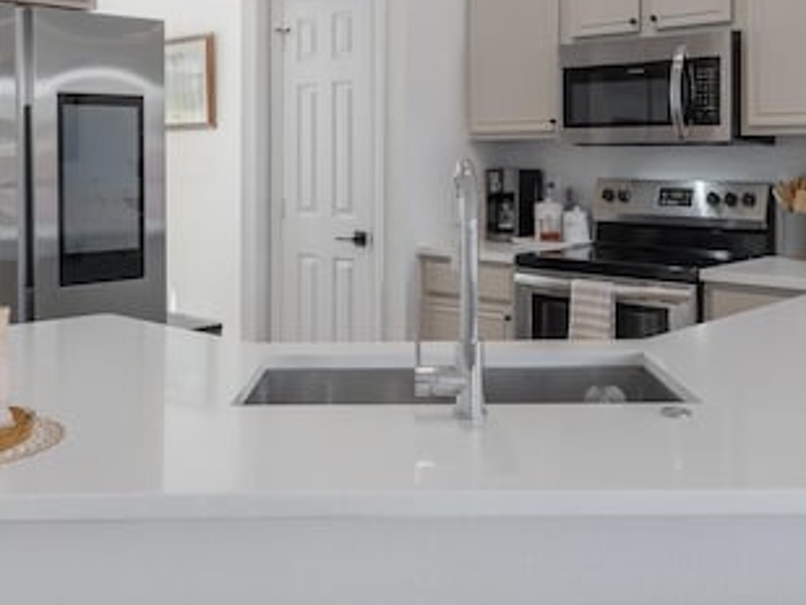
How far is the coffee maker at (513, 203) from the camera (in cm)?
489.5
